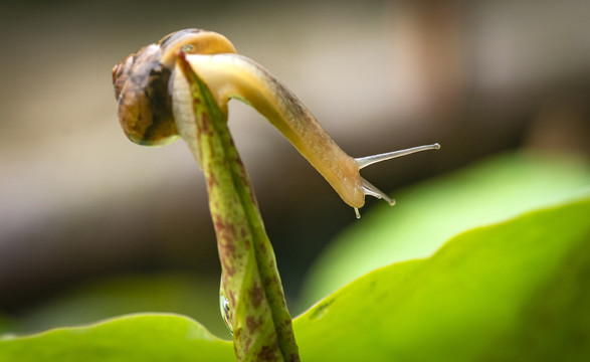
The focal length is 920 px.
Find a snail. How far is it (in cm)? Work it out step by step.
Pixel: (227, 80)
Endpoints: (116, 65), (438, 147)
Size in pixels = √((438 − 116)² + (147 − 65)²) = 332 px
Real size ≈ 3.2 cm
Depth = focal length × real size ÷ size in pixels = 920 × 3.2 ÷ 332 = 8.9 cm
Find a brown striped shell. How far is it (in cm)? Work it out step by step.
Pixel: (155, 83)
Endpoints: (125, 133), (195, 29)
Size in pixels = √((195 − 125)² + (133 − 29)²) = 125 px
Real size ≈ 1.2 cm
Depth = focal length × real size ÷ size in pixels = 920 × 1.2 ÷ 125 = 8.8 cm
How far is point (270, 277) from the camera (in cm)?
8.8
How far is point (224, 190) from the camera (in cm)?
8.4
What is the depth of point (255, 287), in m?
0.09
